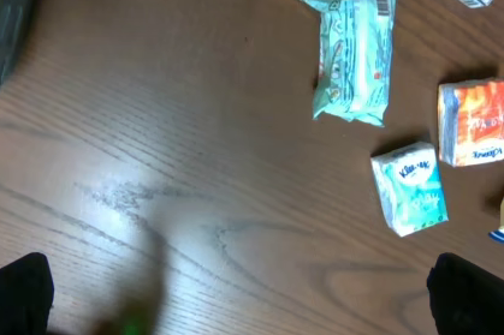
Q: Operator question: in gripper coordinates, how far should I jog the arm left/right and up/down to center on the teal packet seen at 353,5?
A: right: 8.9 centimetres, up: 3.3 centimetres
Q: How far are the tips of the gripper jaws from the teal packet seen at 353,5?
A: 26.3 centimetres
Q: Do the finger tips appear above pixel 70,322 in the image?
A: yes
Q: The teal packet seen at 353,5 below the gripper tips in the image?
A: no
